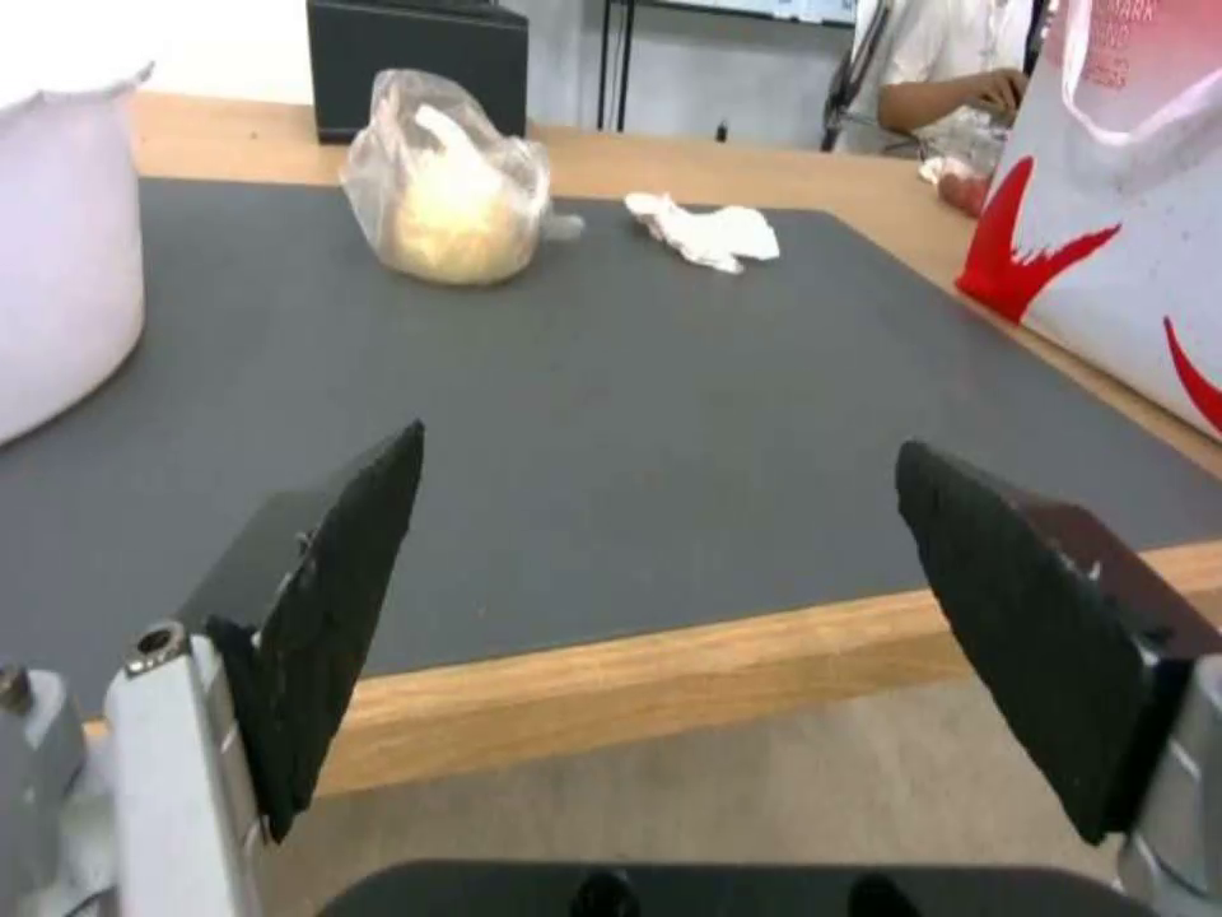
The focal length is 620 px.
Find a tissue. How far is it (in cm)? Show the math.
Location: (707, 233)
Opposite edges: (641, 224), (778, 247)
Apparent span = √((778 - 641)² + (247 - 224)²) = 139 px
True span ≈ 10.3 cm
Depth = focal length × true span / apparent span = 620 × 10.3 / 139 = 45.9 cm
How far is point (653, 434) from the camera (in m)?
0.28
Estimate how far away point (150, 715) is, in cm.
6.8
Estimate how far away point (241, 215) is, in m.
0.42
